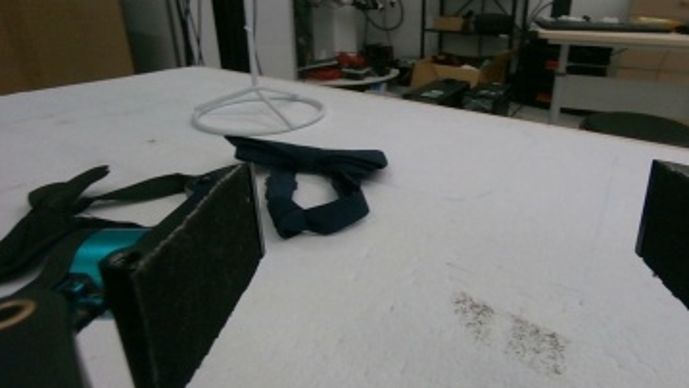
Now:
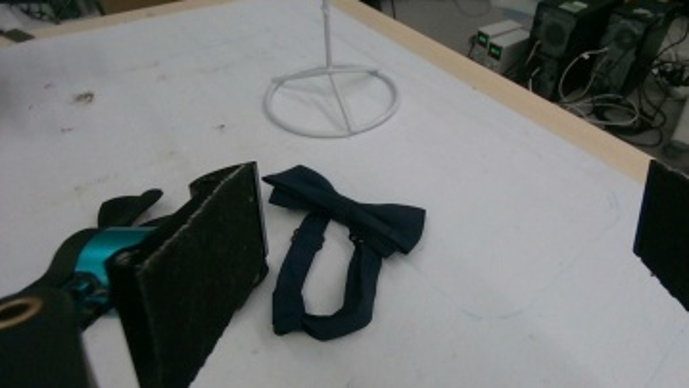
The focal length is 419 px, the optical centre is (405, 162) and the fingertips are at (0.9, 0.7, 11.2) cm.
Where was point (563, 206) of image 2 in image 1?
[491, 141]
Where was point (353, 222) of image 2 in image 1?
[323, 162]
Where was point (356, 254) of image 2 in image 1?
[334, 180]
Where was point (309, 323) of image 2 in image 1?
[312, 217]
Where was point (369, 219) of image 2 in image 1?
[337, 158]
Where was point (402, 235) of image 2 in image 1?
[371, 161]
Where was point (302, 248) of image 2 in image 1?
[279, 185]
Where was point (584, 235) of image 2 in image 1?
[515, 151]
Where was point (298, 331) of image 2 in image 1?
[302, 233]
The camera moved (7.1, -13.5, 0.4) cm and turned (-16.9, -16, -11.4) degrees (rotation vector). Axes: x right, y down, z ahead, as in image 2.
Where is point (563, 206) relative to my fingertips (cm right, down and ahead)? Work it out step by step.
Same point in image 1: (491, 141)
Lens distortion: small
With the camera's turn undone = (491, 141) rotated by (16.9, 16, 11.4) degrees = (650, 36)
Shift in y = 36 - 206 = -170 px
Pixels from centre = 36 - 162 = -126 px
Depth = (focal length · move down - pixels from centre · move ahead) / shift = (419 · (-13.5) - (-126) · 0.4) / (-170) = (-5656.5 - (-50.4)) / (-170) = -5606.1 / (-170) = 33.0 cm
Right of the camera = (x - centre x) · depth / focal length = (563 - 405) · 33.0 / 419 = 12.4 cm
Down from the camera = (y - centre y) · depth / focal length = (206 - 162) · 33.0 / 419 = 3.5 cm
Offset = (right, down, depth) - fingertips = (12.4, 3.5, 33.0) - (0.9, 0.7, 11.2) = (11.5, 2.8, 21.8) cm
Between the fingers? no
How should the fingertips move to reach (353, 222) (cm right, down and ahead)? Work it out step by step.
Same point in image 1: (323, 162)
Lens distortion: small
With the camera's turn undone = (323, 162) rotated by (16.9, 16, 11.4) degrees = (455, 30)
Shift in y = 30 - 222 = -192 px
Pixels from centre = 30 - 162 = -132 px
Depth = (focal length · move down - pixels from centre · move ahead) / shift = (419 · (-13.5) - (-132) · 0.4) / (-192) = (-5656.5 - (-52.8)) / (-192) = -5603.7 / (-192) = 29.2 cm
Right of the camera = (x - centre x) · depth / focal length = (353 - 405) · 29.2 / 419 = -3.6 cm
Down from the camera = (y - centre y) · depth / focal length = (222 - 162) · 29.2 / 419 = 4.2 cm
Offset = (right, down, depth) - fingertips = (-3.6, 4.2, 29.2) - (0.9, 0.7, 11.2) = (-4.5, 3.5, 18.0) cm
Between the fingers? no
